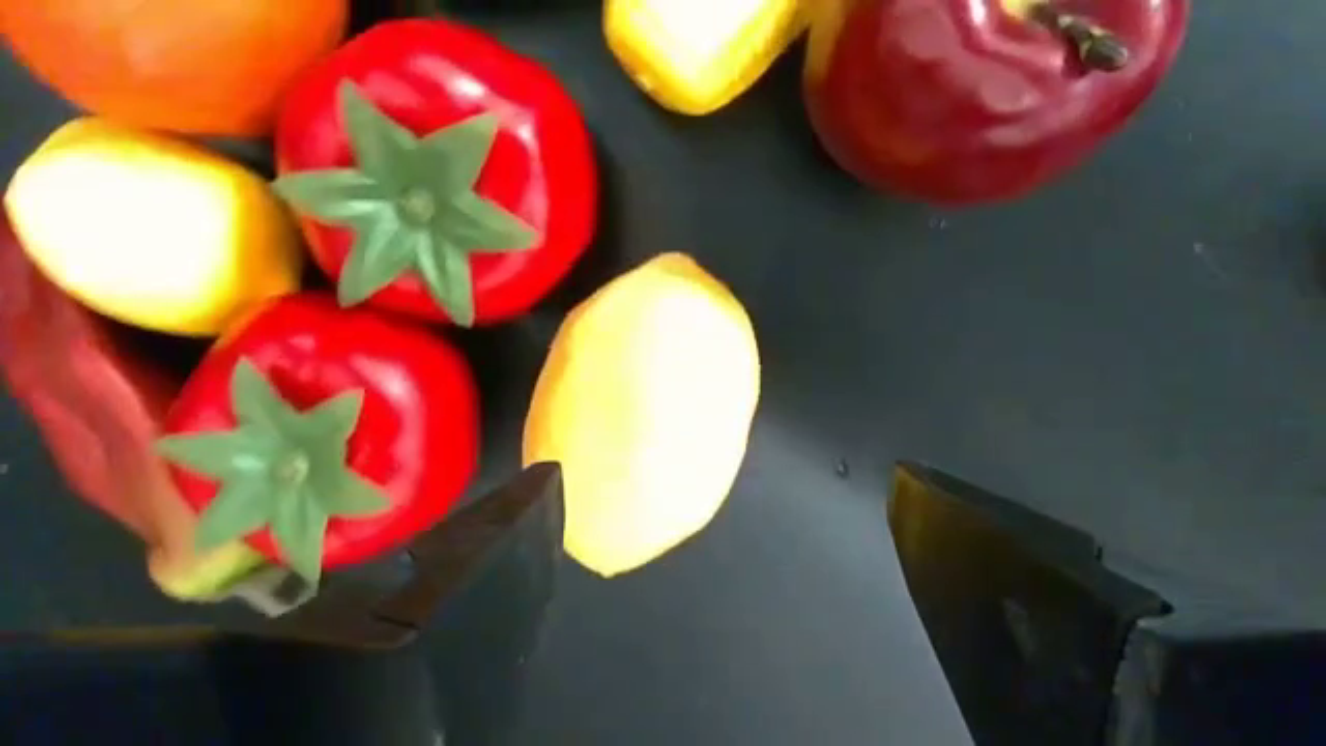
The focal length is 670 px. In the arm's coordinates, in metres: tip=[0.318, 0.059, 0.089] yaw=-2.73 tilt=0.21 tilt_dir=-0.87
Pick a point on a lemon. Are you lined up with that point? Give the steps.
Lemon: pixel (643, 405)
Where the gripper would land: (727, 411)
Error right in the image ≈ -0.019 m
Error up in the image ≈ 0.003 m
Image right, in the arm's axes = (cos(yaw), sin(yaw)) = (cos(-2.73), sin(-2.73)) = (-0.916, -0.400)
Image up, in the arm's axes = (-sin(yaw), cos(yaw)) = (0.400, -0.916)
Move = error right × image right + error up × image up = -0.019 × (-0.916, -0.400) + 0.003 × (0.400, -0.916) = (0.019, 0.005) m
New position = tip + move = (0.318, 0.059) + (0.019, 0.005) = (0.337, 0.064) m
Distance to move = √(0.019² + 0.005²) = 0.01965 m
Lined up (within 0.02 m)? 0.01965 < 0.02, so yes
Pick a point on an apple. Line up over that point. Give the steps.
Apple: pixel (974, 83)
Where the gripper would land: (727, 411)
Error right in the image ≈ 0.049 m
Error up in the image ≈ 0.072 m
Image right, in the arm's axes = (cos(yaw), sin(yaw)) = (cos(-2.73), sin(-2.73)) = (-0.916, -0.400)
Image up, in the arm's axes = (-sin(yaw), cos(yaw)) = (0.400, -0.916)
Move = error right × image right + error up × image up = 0.049 × (-0.916, -0.400) + 0.072 × (0.400, -0.916) = (-0.016, -0.086) m
New position = tip + move = (0.318, 0.059) + (-0.016, -0.086) = (0.302, -0.027) m
Distance to move = √((-0.016)² + (-0.086)²) = 0.087 m
Lined up before the move (within 0.02 m)? 0.087 ≥ 0.02, so no
